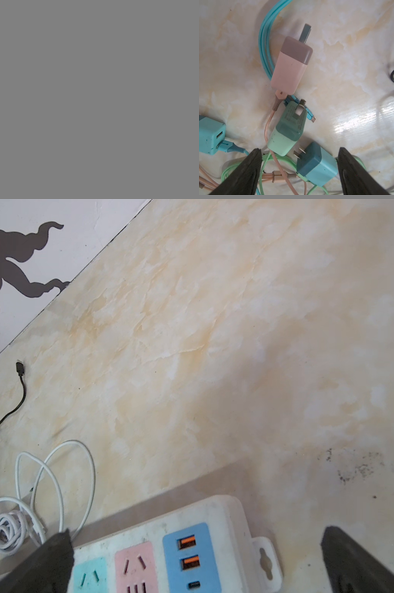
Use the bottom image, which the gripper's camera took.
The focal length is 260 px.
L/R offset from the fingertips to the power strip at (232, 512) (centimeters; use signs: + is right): 2.3
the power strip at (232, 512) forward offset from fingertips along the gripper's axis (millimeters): 44
